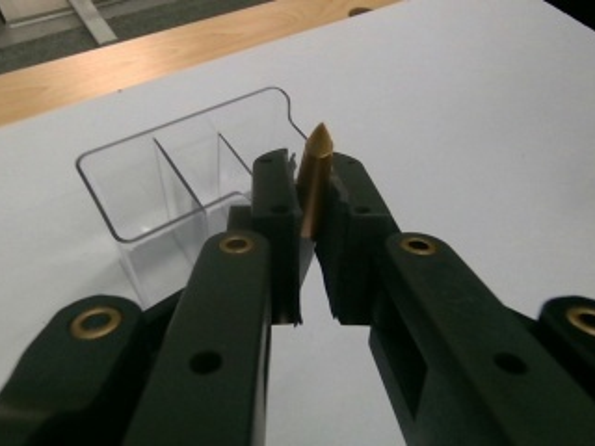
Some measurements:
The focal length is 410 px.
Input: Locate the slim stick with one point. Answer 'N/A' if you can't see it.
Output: (315,177)
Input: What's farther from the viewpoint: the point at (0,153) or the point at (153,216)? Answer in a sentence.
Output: The point at (0,153) sits farther back.
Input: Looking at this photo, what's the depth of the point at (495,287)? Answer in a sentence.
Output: It's 31 centimeters away.
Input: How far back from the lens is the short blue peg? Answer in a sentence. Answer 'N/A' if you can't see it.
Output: N/A
